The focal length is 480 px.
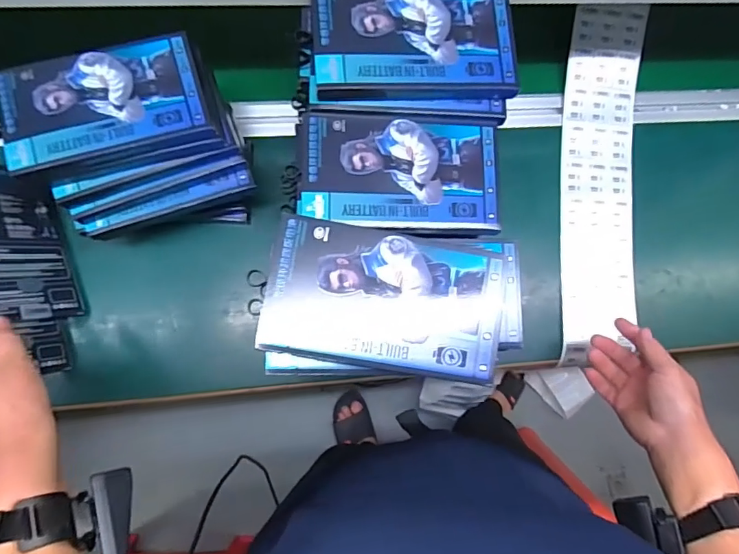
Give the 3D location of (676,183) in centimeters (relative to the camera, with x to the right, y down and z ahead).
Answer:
(39.7, -12.0, 61.2)

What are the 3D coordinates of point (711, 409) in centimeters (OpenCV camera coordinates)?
(109.8, 42.6, 149.5)

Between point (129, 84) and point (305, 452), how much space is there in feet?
3.240

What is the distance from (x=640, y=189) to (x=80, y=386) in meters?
0.752

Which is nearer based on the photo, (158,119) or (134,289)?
(158,119)

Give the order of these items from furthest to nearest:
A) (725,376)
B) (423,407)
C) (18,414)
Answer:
1. (725,376)
2. (423,407)
3. (18,414)

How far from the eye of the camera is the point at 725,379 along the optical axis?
141.2 cm

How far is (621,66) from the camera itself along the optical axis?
0.598m

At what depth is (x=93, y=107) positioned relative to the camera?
1.383 feet

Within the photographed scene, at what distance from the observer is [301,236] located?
0.336 meters

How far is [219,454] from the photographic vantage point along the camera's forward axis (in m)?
1.202

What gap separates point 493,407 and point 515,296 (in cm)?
82.7

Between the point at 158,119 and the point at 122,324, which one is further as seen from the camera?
the point at 122,324

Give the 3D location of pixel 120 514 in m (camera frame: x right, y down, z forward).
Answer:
(-0.198, 0.190, 0.391)

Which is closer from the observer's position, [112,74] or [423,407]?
[112,74]

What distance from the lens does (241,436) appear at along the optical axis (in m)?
1.212

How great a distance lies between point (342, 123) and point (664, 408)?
386 mm

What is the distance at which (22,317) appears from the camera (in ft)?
1.600

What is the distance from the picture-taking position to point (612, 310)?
58.1 cm

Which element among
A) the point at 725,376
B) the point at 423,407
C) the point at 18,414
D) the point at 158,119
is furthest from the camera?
the point at 725,376

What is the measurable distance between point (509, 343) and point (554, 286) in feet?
0.702

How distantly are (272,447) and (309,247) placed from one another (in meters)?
1.005

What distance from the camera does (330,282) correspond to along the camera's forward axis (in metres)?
0.332
